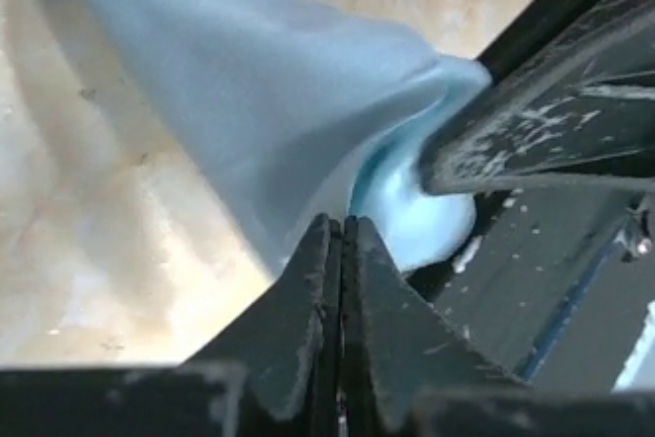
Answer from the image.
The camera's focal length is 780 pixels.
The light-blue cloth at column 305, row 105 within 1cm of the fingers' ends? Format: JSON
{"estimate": false}
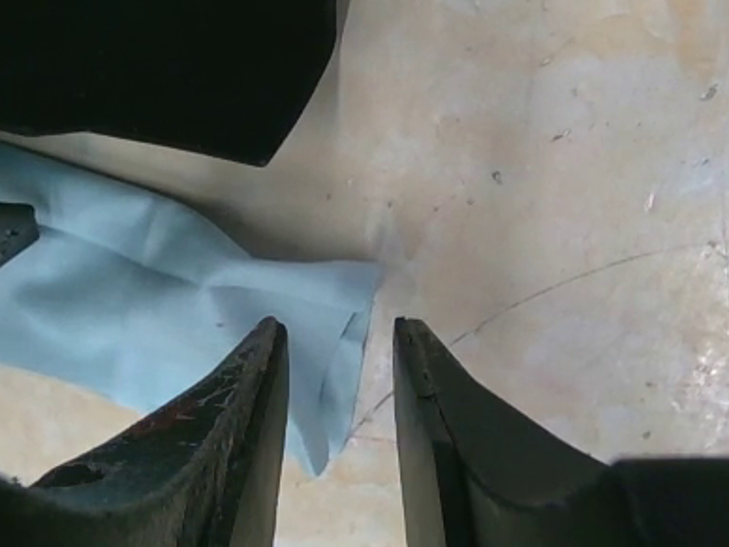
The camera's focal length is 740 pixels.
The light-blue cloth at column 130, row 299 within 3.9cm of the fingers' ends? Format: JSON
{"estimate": false}
